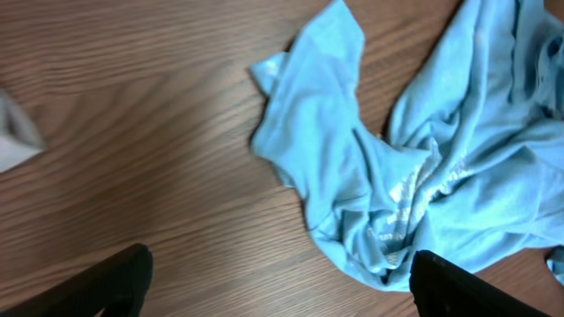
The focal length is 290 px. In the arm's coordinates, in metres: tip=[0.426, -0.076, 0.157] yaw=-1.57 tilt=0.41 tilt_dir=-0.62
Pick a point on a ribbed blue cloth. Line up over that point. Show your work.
Ribbed blue cloth: pixel (449, 189)
Where the gripper would land: (237, 173)
Error right in the image ≈ 0.220 m
Error up in the image ≈ -0.023 m
Image right, in the arm's axes = (cos(yaw), sin(yaw)) = (cos(-1.57), sin(-1.57)) = (0.001, -1.000)
Image up, in the arm's axes = (-sin(yaw), cos(yaw)) = (1.000, 0.001)
Move = error right * image right + error up * image up = 0.220 * (0.001, -1.000) + (-0.023) * (1.000, 0.001) = (-0.023, -0.220) m
New position = tip + move = (0.426, -0.076) + (-0.023, -0.220) = (0.403, -0.296) m
Length of the move = sqrt((-0.023)^2 + (-0.220)^2) = 0.221 m
Lined up before the move (within 0.02 m)? 0.221 >= 0.02, so no
